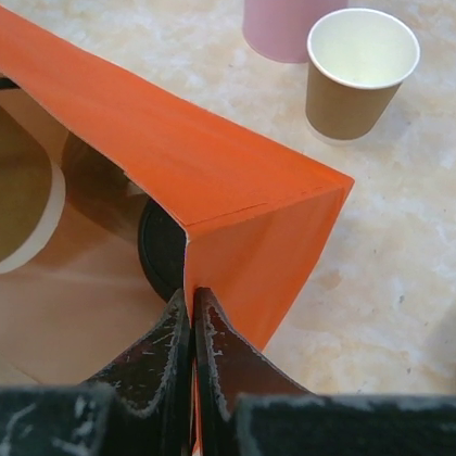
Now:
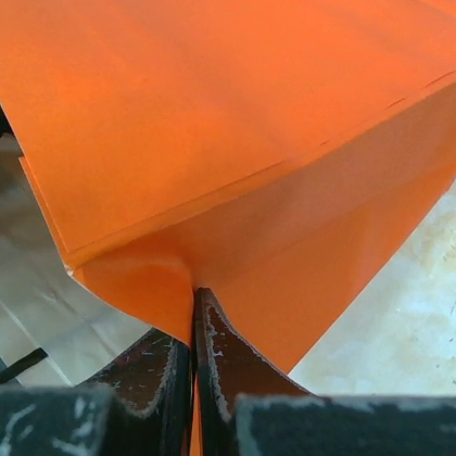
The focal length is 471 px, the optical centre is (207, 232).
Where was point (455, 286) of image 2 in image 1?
hidden
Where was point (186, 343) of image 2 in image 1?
on the gripper
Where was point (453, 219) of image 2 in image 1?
[328, 353]
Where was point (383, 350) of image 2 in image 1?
out of view
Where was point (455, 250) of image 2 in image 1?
[326, 379]
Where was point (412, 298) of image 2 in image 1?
hidden
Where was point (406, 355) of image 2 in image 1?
out of view
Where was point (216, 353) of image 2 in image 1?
on the gripper
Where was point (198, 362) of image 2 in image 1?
on the gripper
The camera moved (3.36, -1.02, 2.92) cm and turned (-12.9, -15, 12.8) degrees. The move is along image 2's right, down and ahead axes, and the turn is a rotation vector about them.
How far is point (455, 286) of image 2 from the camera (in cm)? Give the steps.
Same point in image 1: hidden, so can't triangulate
Depth by eye: about 29.3 cm
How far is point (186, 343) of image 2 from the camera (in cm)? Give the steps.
Same point in image 1: it moves with the camera, so can't triangulate
Depth by eye: about 10.3 cm
